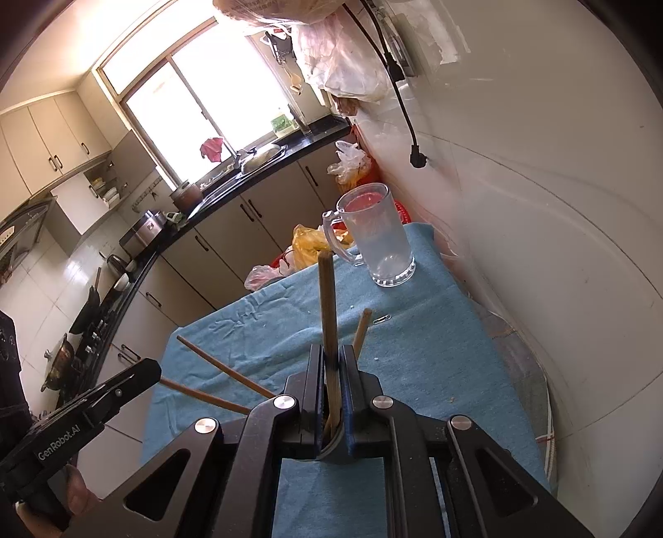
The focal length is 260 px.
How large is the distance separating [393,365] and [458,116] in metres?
0.371

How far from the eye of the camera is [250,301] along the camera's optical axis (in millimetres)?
556

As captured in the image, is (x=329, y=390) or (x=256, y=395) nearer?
(x=329, y=390)

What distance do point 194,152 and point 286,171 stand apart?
0.999 metres

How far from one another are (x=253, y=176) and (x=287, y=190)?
20.7 cm

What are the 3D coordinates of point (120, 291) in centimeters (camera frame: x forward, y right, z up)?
(124.7, -132.8, -3.4)

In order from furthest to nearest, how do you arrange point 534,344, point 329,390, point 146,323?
point 146,323
point 534,344
point 329,390

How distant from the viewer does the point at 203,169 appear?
1.704 metres

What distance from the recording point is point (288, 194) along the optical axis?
133.3 cm

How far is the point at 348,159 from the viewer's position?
1.015m

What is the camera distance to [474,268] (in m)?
0.521

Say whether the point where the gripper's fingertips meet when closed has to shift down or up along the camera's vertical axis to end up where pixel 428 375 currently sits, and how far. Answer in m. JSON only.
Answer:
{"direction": "down", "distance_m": 0.074}

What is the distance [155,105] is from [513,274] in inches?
92.63

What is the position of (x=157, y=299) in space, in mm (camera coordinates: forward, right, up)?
(1301, -1026, -79)

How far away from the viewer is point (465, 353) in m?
0.276

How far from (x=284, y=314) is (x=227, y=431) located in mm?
415

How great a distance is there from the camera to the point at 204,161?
1659 mm

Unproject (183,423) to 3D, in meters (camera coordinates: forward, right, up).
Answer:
(0.392, -0.284, -0.271)

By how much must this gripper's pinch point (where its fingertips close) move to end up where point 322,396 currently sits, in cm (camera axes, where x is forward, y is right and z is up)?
(-4.2, -0.3, -0.4)

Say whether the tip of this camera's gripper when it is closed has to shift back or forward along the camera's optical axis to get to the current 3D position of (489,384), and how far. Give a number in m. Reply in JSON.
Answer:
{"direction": "forward", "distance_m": 0.104}

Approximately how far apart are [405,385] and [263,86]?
194.5cm

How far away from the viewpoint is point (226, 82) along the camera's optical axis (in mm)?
1281

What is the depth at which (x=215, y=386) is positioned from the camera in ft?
1.396

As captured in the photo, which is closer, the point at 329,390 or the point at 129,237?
the point at 329,390

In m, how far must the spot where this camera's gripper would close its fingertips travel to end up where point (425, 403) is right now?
0.201

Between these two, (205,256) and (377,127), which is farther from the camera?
(205,256)

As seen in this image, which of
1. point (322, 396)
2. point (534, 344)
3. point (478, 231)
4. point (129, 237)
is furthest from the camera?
point (129, 237)
